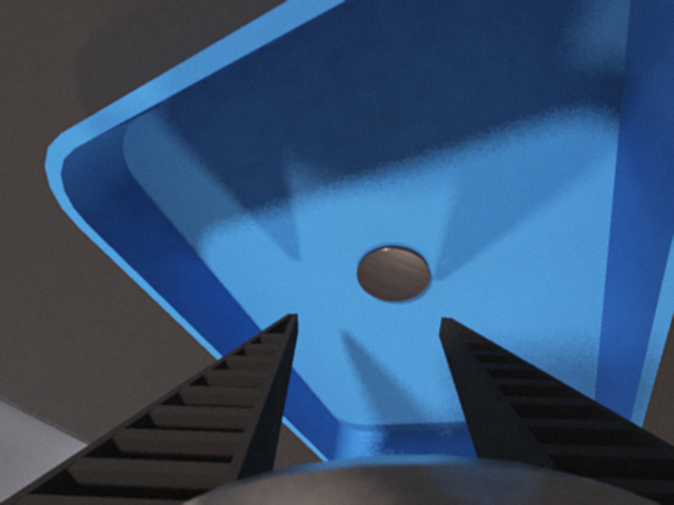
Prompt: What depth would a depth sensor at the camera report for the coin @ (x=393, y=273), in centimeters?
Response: 10.3 centimeters or so.

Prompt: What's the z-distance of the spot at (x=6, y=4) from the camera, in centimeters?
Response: The depth is 7.4 centimeters.

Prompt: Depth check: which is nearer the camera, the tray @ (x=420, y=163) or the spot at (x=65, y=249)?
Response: It looks like the tray @ (x=420, y=163) is nearer.

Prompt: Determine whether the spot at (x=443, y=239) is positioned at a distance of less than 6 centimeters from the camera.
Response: No.

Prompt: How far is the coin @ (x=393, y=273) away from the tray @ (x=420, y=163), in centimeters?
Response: They're about 3.7 centimeters apart.

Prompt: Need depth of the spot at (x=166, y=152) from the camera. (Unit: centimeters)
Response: Looks like 8.9 centimeters.

